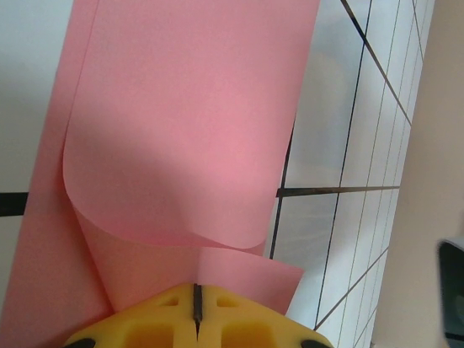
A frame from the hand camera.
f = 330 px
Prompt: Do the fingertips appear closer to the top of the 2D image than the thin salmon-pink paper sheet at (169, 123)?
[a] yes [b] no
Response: [b] no

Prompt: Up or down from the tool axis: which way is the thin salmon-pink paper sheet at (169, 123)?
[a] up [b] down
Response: [a] up

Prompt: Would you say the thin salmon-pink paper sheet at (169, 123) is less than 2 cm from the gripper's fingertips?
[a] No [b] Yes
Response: [a] No

